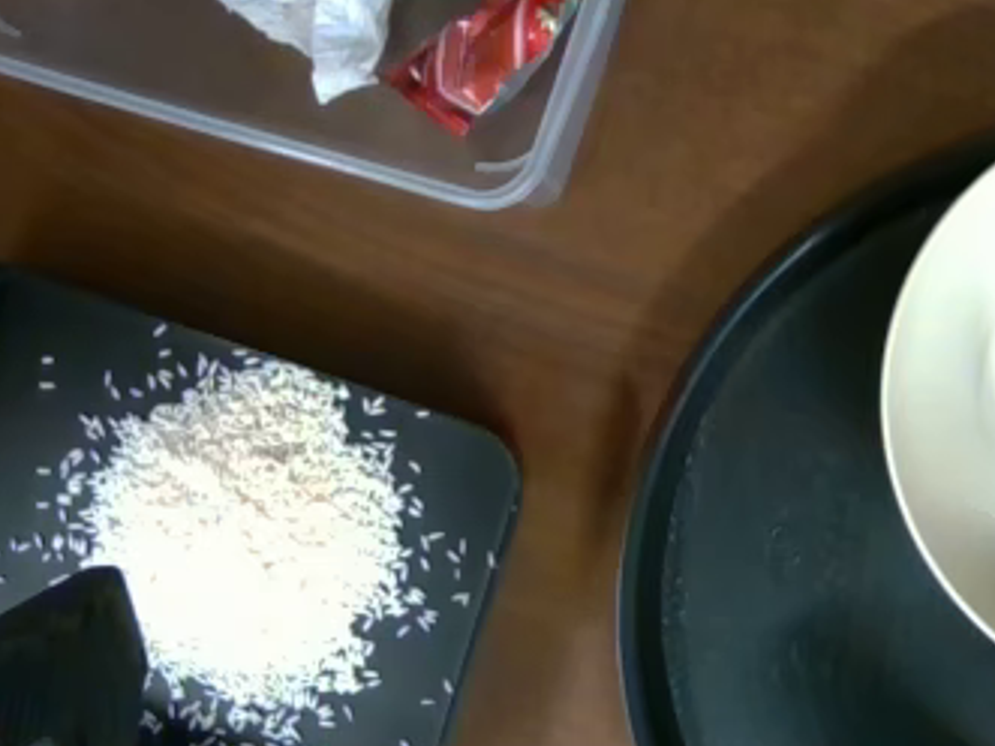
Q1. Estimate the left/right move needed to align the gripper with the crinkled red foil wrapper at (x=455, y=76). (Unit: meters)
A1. Left 0.063 meters

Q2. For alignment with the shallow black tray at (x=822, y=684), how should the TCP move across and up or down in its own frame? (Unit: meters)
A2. Right 0.076 meters / down 0.231 meters

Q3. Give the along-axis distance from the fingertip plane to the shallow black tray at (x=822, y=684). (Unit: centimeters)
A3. 19.3 centimeters

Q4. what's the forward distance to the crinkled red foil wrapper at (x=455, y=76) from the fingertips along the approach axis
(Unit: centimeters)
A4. 29.4 centimeters

